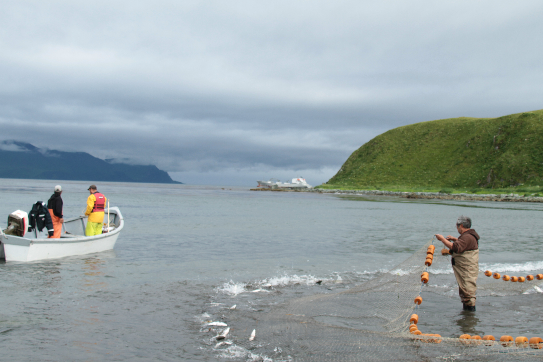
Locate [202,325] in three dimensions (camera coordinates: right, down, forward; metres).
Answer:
(-1.36, 2.87, 8.53)

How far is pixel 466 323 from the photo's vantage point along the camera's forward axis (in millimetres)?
8643

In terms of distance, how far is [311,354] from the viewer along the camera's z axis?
6.83 metres

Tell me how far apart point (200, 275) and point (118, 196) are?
71425mm

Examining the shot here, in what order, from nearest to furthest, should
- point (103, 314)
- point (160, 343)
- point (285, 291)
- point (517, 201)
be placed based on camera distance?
1. point (160, 343)
2. point (103, 314)
3. point (285, 291)
4. point (517, 201)

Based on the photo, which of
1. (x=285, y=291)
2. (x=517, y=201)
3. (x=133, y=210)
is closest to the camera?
(x=285, y=291)

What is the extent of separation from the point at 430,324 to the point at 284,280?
523cm

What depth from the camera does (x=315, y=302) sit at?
400 inches

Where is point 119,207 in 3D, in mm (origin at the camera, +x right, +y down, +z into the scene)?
(-17146, 3034, 48863)

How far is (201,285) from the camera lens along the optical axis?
12.2m

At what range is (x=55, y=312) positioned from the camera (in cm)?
942

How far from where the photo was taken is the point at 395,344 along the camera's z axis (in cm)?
684

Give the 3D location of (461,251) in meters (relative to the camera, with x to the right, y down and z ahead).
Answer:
(3.92, 1.45, 8.68)

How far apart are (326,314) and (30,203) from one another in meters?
51.0

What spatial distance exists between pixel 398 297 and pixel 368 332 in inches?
106

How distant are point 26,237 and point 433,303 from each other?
1471 centimetres

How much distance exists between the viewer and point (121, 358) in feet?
22.5

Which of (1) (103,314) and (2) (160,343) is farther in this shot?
(1) (103,314)

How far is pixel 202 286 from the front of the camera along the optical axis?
12.1 metres

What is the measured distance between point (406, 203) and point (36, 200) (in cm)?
5454

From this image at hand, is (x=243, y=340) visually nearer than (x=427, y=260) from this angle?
Yes

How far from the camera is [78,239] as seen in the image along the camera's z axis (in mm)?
16535

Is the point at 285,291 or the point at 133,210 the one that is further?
the point at 133,210
